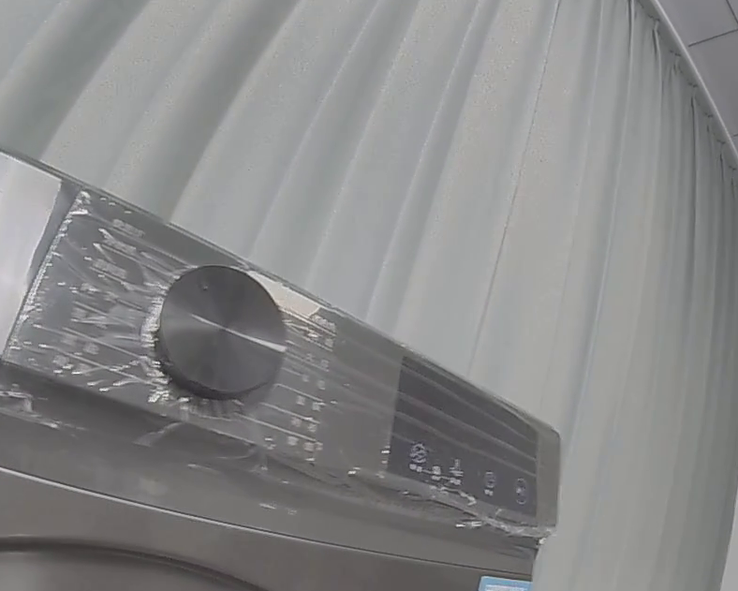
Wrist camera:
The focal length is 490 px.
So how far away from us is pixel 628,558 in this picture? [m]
1.174 m or so.

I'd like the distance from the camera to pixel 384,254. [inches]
33.6 in.

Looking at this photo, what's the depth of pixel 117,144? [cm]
Estimated at 66.8 cm.

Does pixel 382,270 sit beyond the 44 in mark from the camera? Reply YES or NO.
NO

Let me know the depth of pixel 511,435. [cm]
Approximately 34.3 cm.

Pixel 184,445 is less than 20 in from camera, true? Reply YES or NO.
YES

